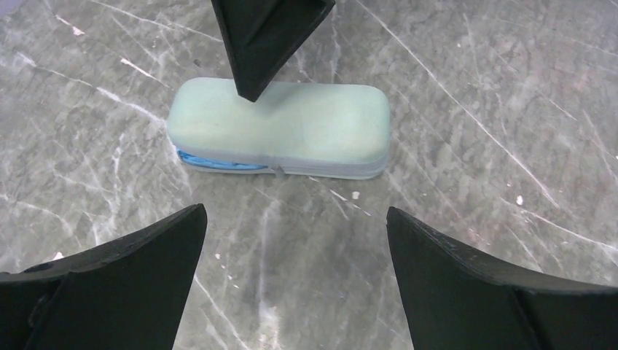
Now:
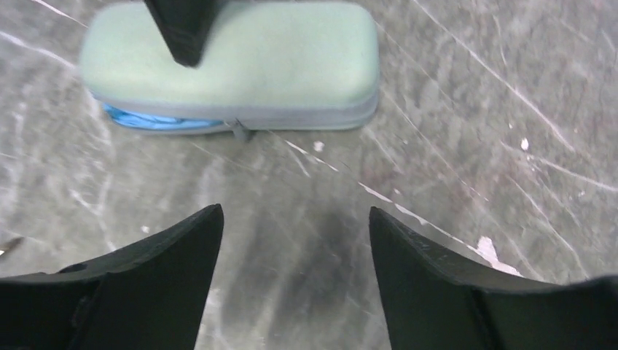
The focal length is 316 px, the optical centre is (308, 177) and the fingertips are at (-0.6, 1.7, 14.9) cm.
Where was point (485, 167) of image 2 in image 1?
[488, 217]
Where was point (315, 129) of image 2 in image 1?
[341, 178]
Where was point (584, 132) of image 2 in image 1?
[567, 192]
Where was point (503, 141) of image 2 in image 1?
[503, 197]
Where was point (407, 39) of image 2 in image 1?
[427, 109]
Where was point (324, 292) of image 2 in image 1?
[359, 313]
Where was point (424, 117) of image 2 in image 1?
[440, 174]
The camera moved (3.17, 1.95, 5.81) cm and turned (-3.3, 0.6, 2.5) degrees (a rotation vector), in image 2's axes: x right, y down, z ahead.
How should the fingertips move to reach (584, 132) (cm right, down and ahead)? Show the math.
In image 1: (567, 192)
Lens distortion: small
With the camera's turn undone = (567, 192) rotated by (3.3, -0.6, -2.5) degrees = (562, 163)
Parallax in y = 163 − 132 = 31 px
Pixels from centre = 163 − 177 = -14 px
Depth = (focal length × move down − pixels from centre × move ahead) / parallax = (316 × 1.95 − (-14) × 5.81) / 31 = (616.2 − (-81.34)) / 31 = 697.54 / 31 = 22.5 cm
Right of the camera ≈ 20.0 cm
Down from the camera ≈ -3.2 cm
Offset = (right, down, depth) − fingertips = (20.0, -3.2, 22.5) − (-0.6, 1.7, 14.9) = (20.6, -4.9, 7.6) cm
Between the fingers? no
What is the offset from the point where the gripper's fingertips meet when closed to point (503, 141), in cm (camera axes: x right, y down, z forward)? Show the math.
In image 1: (503, 197)
Lens distortion: small
With the camera's turn undone = (503, 197) rotated by (3.3, -0.6, -2.5) degrees = (499, 170)
Parallax in y = 170 − 141 = 29 px
Pixels from centre = 170 − 177 = -7 px
Depth = (focal length × move down − pixels from centre × move ahead) / parallax = (316 × 1.95 − (-7) × 5.81) / 29 = (616.2 − (-40.67)) / 29 = 656.87 / 29 = 22.7 cm
Right of the camera ≈ 14.2 cm
Down from the camera ≈ -2.6 cm
Offset = (right, down, depth) − fingertips = (14.2, -2.6, 22.7) − (-0.6, 1.7, 14.9) = (14.8, -4.3, 7.8) cm
Between the fingers? no
